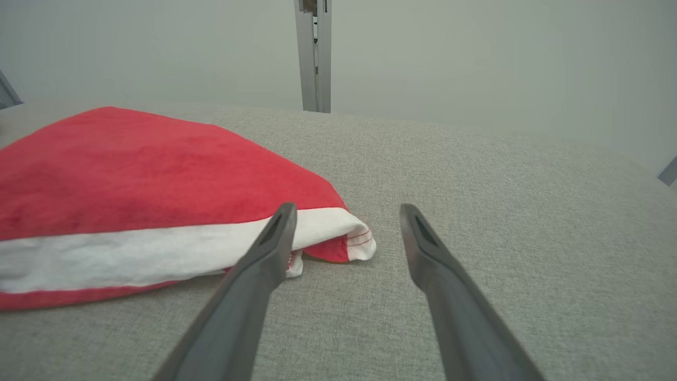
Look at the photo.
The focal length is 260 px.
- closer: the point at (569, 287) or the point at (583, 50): The point at (569, 287)
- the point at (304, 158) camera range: 10.8 inches
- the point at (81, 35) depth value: 25.4 inches
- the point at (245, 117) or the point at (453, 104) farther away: The point at (453, 104)
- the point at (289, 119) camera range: 14.4 inches
